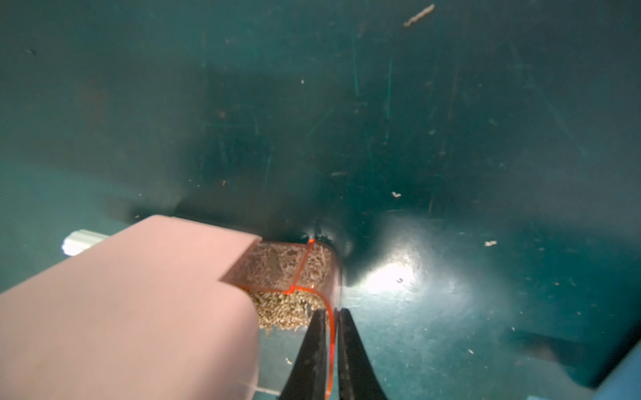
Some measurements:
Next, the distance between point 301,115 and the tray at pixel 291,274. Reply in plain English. The direct distance between point 301,115 and the tray at pixel 291,274 works out to 2.2 inches.
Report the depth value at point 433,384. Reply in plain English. The distance between the lens and point 433,384 is 4.6 inches.
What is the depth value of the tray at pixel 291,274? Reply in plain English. Relative to the camera, the tray at pixel 291,274 sits at a depth of 3.4 inches.
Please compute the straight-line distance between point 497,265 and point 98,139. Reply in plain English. As the crow flies, point 497,265 to point 98,139 is 7.1 inches.
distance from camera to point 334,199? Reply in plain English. Looking through the camera, point 334,199 is about 3.6 inches away.
